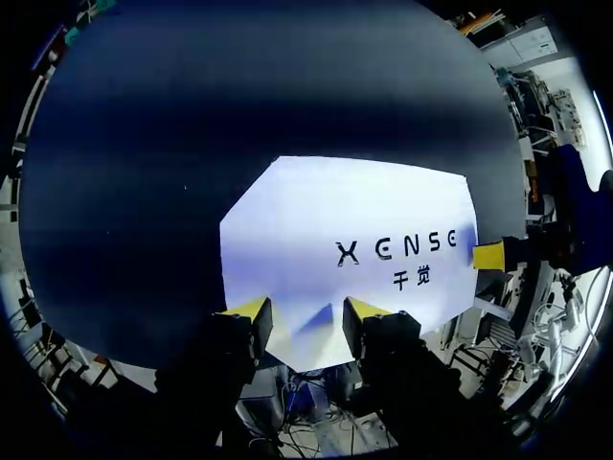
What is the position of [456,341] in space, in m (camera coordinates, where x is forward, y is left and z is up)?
(1.254, -1.365, -1.073)

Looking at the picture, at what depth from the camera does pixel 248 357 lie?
63 millimetres

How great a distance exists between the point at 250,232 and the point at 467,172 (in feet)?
0.97

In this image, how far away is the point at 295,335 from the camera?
0.11m

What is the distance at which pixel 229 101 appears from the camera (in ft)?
0.47

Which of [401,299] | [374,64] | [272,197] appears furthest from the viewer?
[374,64]

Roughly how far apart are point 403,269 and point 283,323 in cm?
9.1

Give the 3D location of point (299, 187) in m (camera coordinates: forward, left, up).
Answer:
(0.117, 0.005, 0.022)

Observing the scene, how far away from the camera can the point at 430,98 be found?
197 millimetres

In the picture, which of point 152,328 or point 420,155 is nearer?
point 152,328

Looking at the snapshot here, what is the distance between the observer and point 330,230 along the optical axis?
119mm

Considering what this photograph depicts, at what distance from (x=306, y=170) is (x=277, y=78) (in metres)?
0.11

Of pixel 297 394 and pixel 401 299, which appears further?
pixel 297 394

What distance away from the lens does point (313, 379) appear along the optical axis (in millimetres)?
856

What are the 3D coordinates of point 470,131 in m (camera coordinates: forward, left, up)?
(0.222, -0.263, 0.151)

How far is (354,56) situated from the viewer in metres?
0.17

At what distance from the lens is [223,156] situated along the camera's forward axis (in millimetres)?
147

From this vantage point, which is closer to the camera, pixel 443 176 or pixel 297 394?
pixel 443 176

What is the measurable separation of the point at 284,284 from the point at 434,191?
14.1 centimetres

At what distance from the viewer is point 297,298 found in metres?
0.11

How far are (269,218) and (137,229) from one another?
0.424 ft

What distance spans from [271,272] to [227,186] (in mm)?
82

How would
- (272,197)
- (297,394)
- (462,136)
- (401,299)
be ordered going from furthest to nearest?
(297,394) > (462,136) > (401,299) > (272,197)
